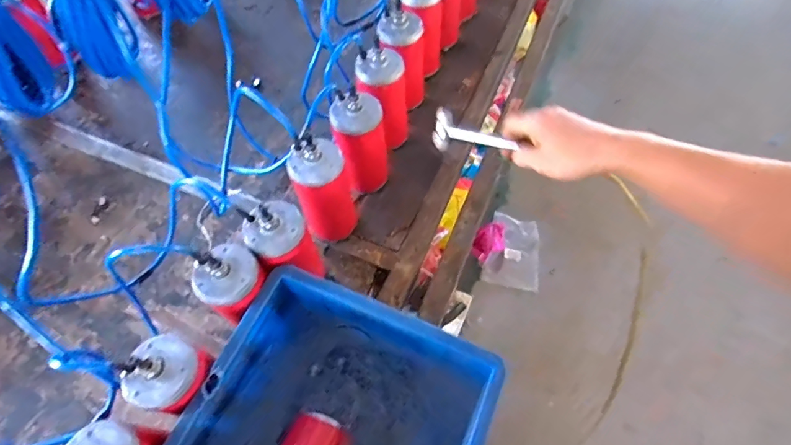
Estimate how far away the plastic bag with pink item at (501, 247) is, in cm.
154.6
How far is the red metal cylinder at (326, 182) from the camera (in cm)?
65.4
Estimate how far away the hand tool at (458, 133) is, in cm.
56.3
